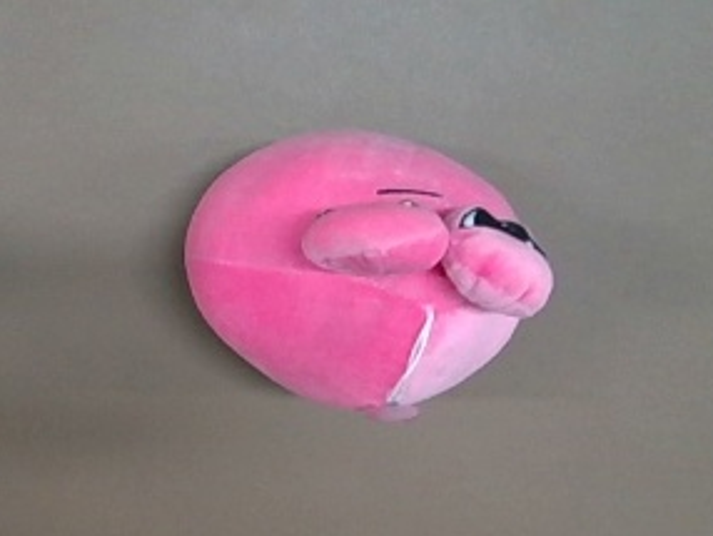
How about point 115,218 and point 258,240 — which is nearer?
point 258,240

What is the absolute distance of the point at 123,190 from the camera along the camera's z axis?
1.910 ft

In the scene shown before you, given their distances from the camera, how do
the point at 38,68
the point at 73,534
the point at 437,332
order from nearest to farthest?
the point at 437,332
the point at 38,68
the point at 73,534

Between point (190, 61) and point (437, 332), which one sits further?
point (190, 61)

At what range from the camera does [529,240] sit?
0.458 meters

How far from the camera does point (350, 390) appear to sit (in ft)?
1.629

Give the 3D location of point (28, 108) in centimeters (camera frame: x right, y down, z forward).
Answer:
(-19.7, -9.6, 56.7)

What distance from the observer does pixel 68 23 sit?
564mm

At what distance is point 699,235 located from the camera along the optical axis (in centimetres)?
63.6

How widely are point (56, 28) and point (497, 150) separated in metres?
0.273

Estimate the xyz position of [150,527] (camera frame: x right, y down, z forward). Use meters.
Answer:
(-0.135, 0.171, 0.615)

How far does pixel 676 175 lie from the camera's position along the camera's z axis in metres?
0.628

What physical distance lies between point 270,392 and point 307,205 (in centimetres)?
17.8

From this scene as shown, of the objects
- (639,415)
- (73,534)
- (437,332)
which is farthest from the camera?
(639,415)

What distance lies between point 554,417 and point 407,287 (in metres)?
0.229

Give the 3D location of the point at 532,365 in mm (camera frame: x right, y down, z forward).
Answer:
(109, 63, 634)

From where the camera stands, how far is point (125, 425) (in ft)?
1.978

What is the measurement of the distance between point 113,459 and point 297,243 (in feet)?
0.749

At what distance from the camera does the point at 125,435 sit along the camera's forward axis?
23.77 inches

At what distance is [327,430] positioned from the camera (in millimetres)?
622

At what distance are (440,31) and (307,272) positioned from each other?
20.1 centimetres

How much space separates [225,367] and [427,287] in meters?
0.196

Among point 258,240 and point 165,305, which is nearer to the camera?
point 258,240
